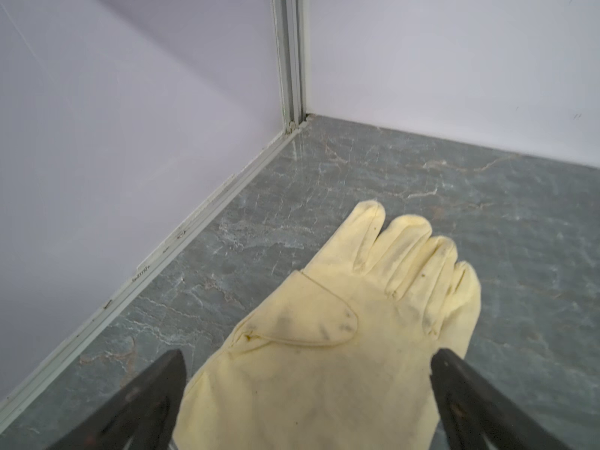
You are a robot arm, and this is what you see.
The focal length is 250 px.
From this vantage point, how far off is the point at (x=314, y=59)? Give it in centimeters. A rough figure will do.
about 43 centimetres
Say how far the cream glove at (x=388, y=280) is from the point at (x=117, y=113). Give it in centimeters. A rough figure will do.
about 28 centimetres
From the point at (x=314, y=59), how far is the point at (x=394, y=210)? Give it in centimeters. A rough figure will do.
about 30 centimetres
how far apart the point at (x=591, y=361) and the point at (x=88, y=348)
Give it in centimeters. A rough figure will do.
about 37 centimetres
